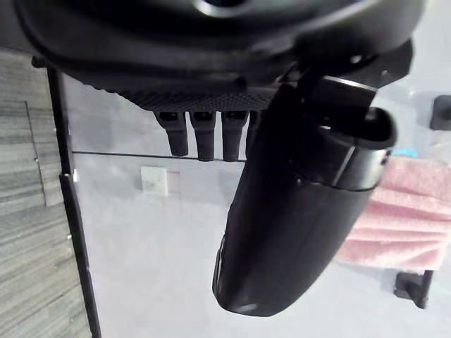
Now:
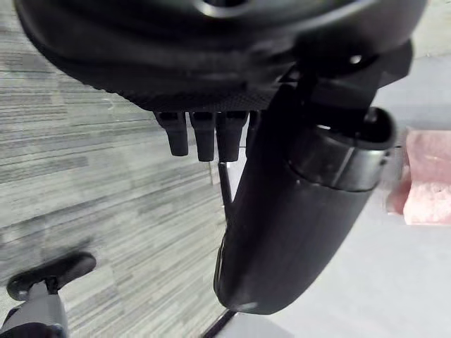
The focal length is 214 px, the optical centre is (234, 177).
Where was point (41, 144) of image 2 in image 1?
out of view
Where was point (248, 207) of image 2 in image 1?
on the gripper
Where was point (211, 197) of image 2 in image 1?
[44, 225]
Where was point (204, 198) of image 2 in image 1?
[28, 228]
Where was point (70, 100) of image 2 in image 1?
out of view
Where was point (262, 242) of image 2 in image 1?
on the gripper
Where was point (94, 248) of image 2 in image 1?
out of view
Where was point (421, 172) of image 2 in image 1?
hidden
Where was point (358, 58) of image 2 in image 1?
on the gripper
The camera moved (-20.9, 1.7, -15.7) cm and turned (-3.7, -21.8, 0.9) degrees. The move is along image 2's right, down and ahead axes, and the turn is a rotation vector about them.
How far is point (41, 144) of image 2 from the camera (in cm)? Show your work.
In image 1: out of view, so can't triangulate
Depth: about 57.3 cm
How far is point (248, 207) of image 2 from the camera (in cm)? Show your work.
In image 1: it moves with the camera, so can't triangulate
Depth: about 6.8 cm
